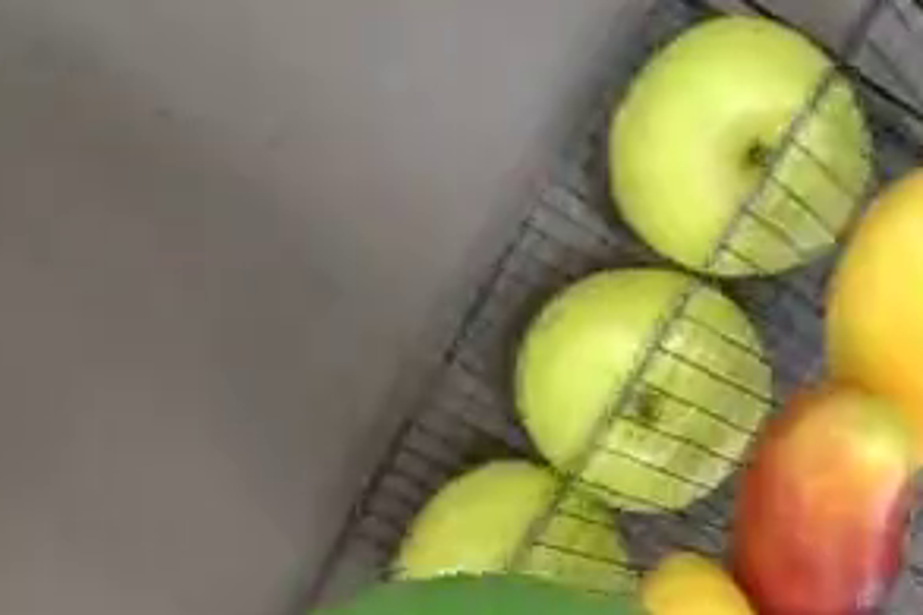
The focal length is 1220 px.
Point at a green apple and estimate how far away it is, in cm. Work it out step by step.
Pixel: (707, 184)
Opposite edges: (648, 245), (830, 62)
Apparent size = √((830 − 648)² + (245 − 62)²) = 258 px
True size ≈ 10.5 cm
Depth = focal length × true size / apparent size = 1220 × 10.5 / 258 = 49.7 cm
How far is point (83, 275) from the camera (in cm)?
58.6
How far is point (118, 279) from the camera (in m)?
0.59
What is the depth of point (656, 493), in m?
0.53
